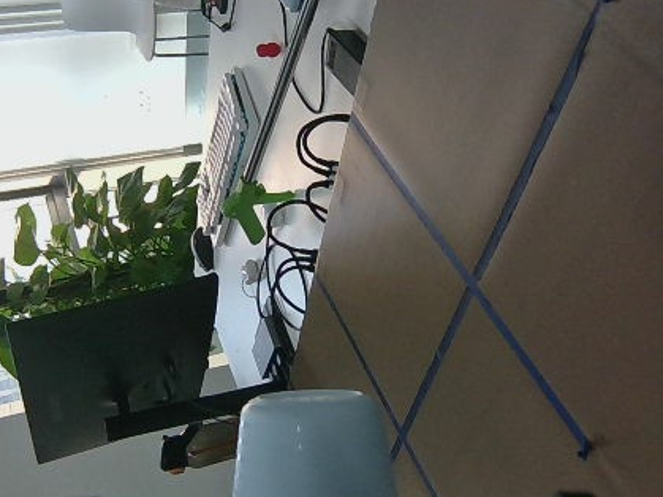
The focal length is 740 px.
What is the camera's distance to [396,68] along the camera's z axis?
658 mm

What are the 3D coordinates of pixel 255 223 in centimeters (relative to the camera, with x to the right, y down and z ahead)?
(-11.8, -3.8, 114.2)

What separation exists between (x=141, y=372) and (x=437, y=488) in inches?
24.88

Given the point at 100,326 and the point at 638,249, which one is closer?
the point at 638,249

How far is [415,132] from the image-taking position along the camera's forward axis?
650mm

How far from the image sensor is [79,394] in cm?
118.2

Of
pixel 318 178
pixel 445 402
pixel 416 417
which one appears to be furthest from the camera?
pixel 318 178

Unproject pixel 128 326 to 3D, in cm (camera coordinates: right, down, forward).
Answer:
(-30.9, 12.0, 110.3)

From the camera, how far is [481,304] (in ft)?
1.989

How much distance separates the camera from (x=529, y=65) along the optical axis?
50.6 cm

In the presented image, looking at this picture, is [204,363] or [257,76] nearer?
[257,76]

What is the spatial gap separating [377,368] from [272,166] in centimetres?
49.1

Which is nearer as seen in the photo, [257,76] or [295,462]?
[295,462]

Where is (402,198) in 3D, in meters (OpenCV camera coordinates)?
(0.066, -0.046, 0.691)

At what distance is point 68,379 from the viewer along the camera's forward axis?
113.8 cm

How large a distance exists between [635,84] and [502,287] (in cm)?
19.5

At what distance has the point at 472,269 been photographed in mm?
611

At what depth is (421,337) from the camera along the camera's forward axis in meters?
0.705

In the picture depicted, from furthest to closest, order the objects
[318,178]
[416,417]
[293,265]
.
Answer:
1. [293,265]
2. [318,178]
3. [416,417]

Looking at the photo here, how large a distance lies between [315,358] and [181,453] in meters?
0.620

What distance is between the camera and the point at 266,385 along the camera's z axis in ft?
4.230

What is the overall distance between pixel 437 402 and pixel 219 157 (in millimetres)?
813

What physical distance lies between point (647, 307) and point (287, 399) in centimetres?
26.0
